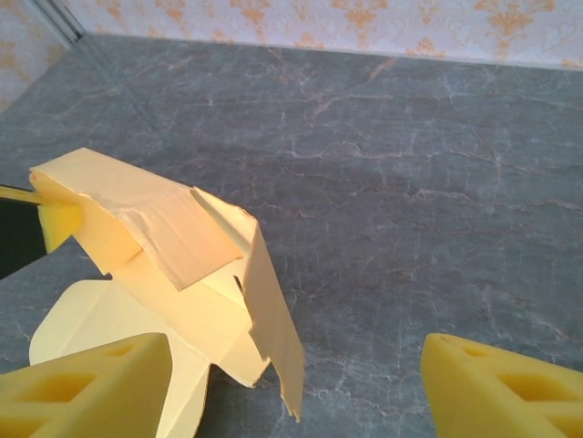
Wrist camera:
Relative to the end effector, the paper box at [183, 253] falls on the left.
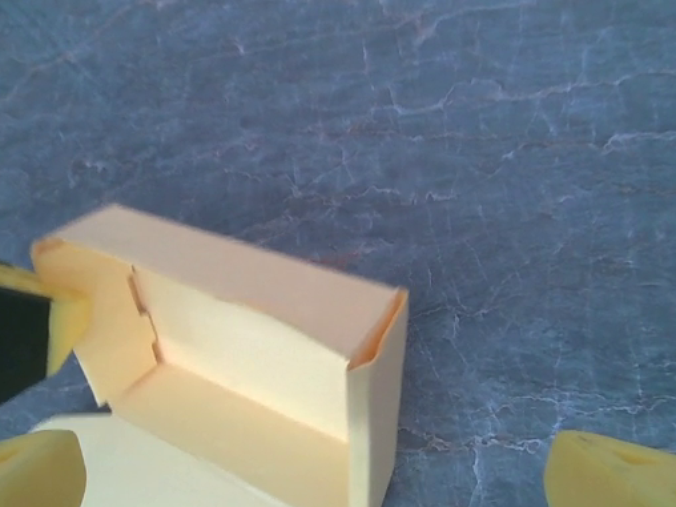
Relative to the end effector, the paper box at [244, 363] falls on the left.
